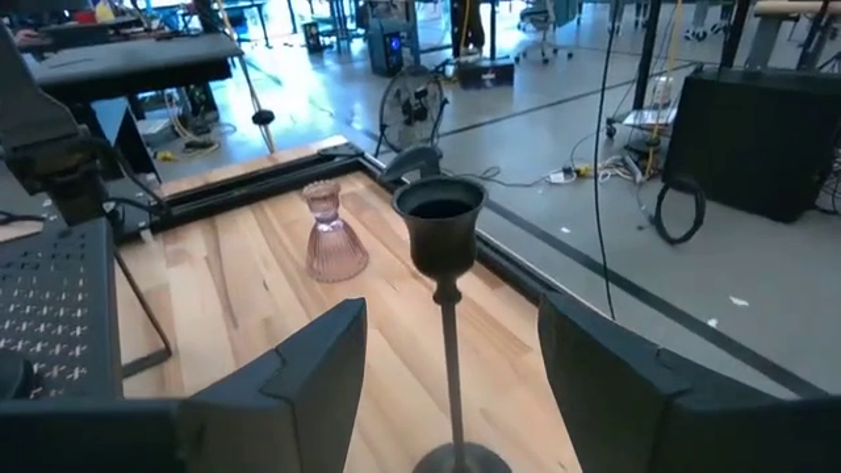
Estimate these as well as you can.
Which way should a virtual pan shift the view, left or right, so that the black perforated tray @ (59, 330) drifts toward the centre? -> Left.
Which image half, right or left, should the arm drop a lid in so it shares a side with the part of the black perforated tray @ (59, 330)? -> Left.
